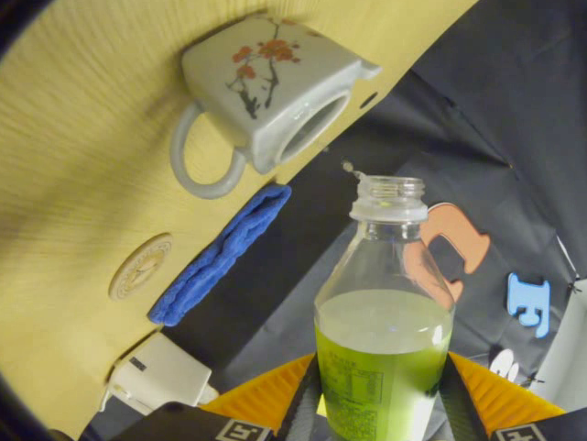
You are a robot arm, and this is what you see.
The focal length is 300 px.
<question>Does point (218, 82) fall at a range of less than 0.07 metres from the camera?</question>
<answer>No.</answer>
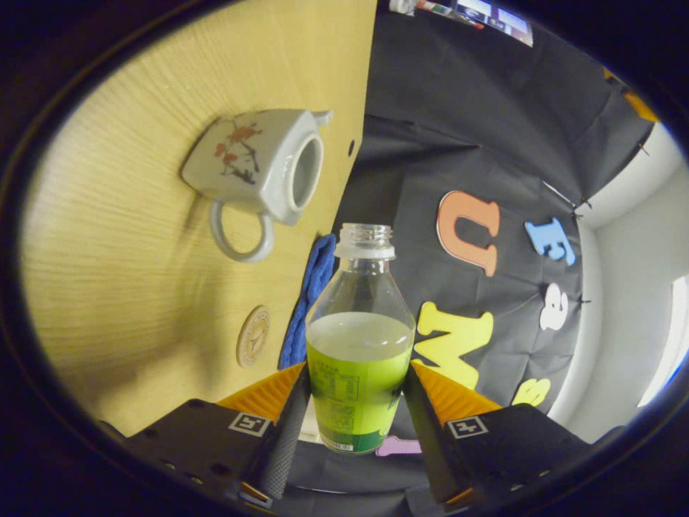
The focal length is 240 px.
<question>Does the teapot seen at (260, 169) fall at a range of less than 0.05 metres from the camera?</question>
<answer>No.</answer>
